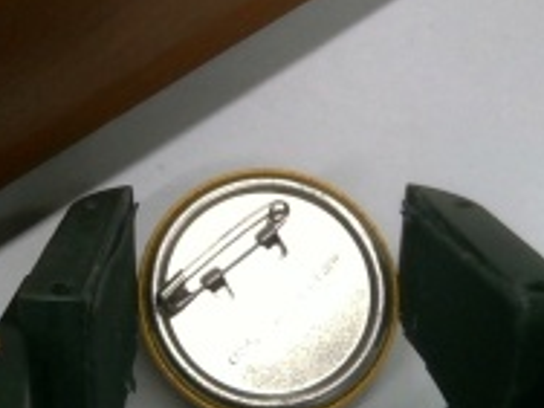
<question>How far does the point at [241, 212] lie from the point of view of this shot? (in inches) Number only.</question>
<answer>3.8</answer>
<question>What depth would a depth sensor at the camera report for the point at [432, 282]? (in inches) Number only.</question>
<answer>3.5</answer>
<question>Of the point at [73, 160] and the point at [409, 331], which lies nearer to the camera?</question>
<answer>point at [409, 331]</answer>
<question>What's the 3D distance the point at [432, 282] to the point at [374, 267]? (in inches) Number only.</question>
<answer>0.4</answer>
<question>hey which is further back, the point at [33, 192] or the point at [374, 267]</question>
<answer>point at [33, 192]</answer>
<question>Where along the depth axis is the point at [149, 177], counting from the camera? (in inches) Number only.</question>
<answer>5.0</answer>
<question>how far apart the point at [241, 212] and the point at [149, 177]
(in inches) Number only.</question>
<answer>1.5</answer>
